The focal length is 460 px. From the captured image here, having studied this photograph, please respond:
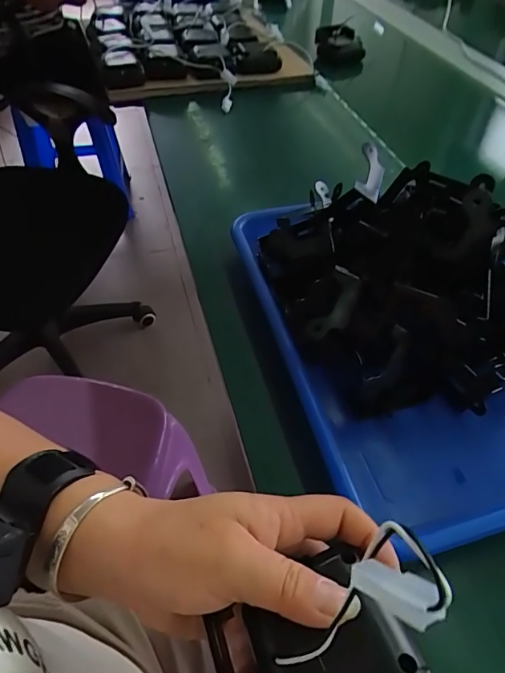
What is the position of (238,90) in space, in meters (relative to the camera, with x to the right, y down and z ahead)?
(-0.022, -0.377, 0.702)

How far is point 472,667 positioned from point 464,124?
1.782m

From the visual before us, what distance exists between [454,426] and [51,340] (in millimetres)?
1215

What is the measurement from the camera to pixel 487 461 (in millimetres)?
309

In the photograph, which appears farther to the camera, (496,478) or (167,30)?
(167,30)

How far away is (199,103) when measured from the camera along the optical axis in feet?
2.303

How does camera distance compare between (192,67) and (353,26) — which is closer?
(192,67)

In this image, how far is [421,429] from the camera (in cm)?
31.9

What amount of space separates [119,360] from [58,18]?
1041mm

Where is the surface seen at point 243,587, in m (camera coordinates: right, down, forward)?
(-0.004, 0.104, 0.189)

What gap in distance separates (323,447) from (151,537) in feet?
0.651

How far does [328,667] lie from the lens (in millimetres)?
181

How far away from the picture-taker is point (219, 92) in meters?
0.690

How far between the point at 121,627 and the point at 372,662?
301mm

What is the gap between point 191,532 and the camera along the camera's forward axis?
20.1 cm

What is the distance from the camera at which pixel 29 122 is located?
64.18 inches

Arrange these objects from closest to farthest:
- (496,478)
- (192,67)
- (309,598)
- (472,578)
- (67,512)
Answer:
(309,598), (67,512), (472,578), (496,478), (192,67)

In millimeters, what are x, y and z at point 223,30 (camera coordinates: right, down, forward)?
(-49, -513, 765)

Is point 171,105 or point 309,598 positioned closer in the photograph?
point 309,598

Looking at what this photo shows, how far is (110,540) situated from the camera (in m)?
0.213

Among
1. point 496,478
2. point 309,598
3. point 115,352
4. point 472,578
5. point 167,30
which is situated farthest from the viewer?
point 115,352

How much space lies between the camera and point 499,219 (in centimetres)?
28.7

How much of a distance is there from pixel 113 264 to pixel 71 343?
340 millimetres
